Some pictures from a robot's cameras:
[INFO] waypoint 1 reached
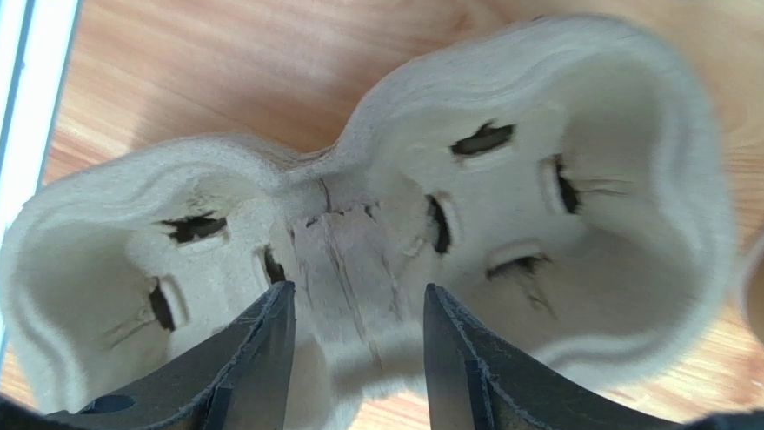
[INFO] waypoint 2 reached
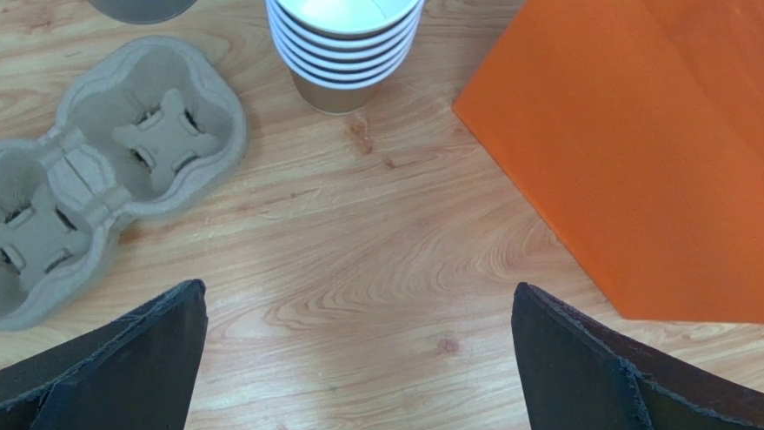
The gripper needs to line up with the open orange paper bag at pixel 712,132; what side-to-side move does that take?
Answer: Right by 14.6 cm.
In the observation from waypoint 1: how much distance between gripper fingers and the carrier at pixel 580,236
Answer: 7.8 cm.
